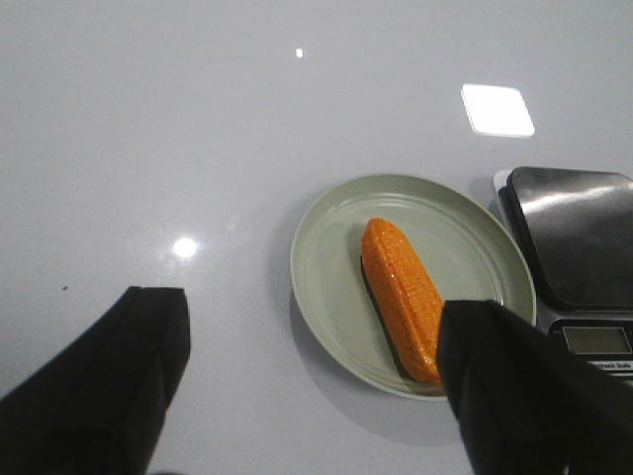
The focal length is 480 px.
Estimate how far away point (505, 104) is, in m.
0.557
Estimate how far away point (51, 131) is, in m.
0.432
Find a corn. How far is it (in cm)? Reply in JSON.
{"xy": [409, 302], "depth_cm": 34.2}
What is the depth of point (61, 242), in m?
0.374
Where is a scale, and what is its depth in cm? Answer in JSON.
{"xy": [568, 218], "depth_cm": 42.4}
